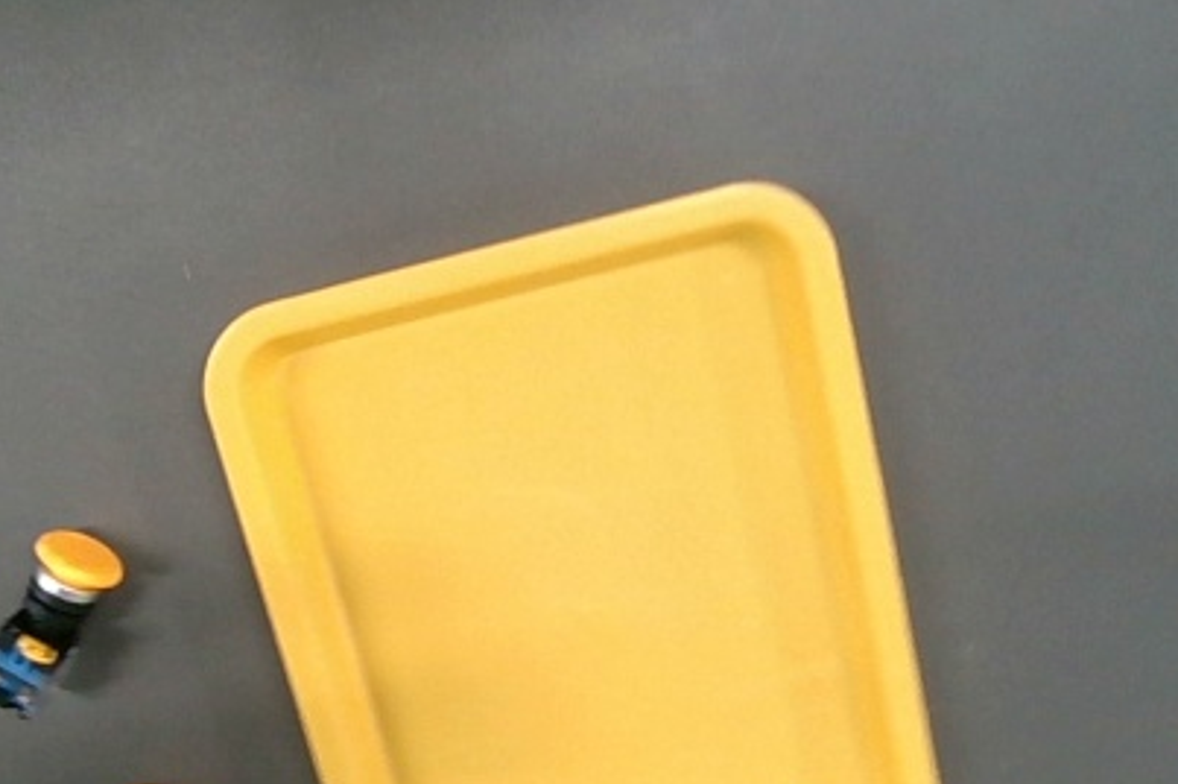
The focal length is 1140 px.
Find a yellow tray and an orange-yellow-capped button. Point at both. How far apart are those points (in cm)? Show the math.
Yellow tray: pixel (556, 481), depth ≈ 50.5 cm
Orange-yellow-capped button: pixel (74, 557), depth ≈ 49.6 cm
Offset across the image ≈ 21.5 cm
Depth offset = 50.5 - 49.6 = 0.9 cm
Distance = √(offset across the image² + depth offset²) = √(21.5² + 0.9²) = 21.5 cm
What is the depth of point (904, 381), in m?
0.495
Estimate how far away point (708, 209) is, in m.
0.456
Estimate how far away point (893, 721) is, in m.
0.500
